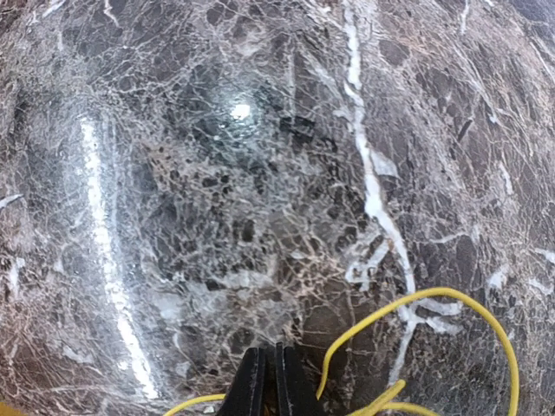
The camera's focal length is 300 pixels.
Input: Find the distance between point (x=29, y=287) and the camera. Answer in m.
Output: Approximately 0.098 m
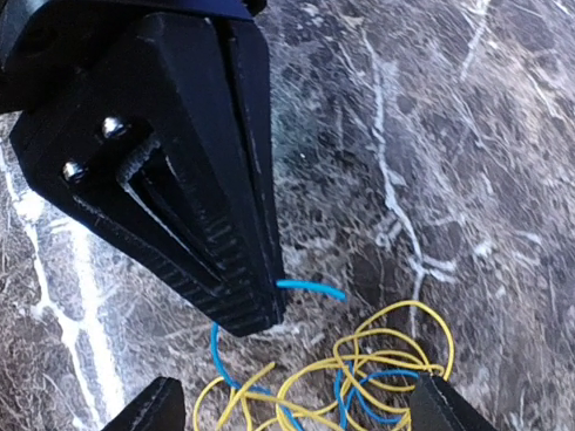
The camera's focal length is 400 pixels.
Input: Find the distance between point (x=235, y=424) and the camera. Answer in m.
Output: Approximately 0.206 m
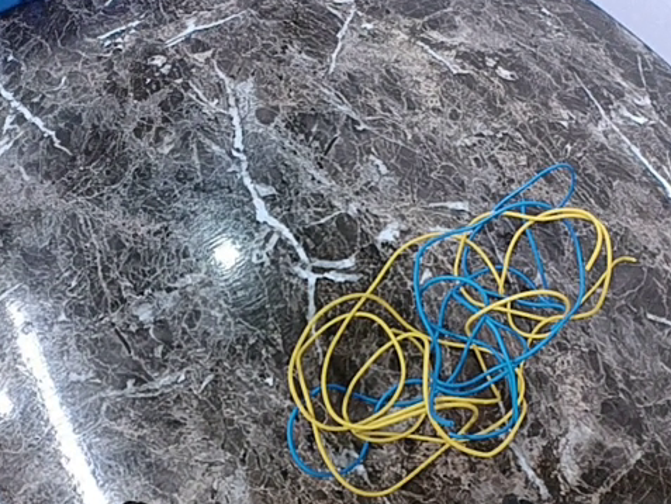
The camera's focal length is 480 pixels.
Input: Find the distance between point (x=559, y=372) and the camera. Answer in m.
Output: Approximately 0.224 m
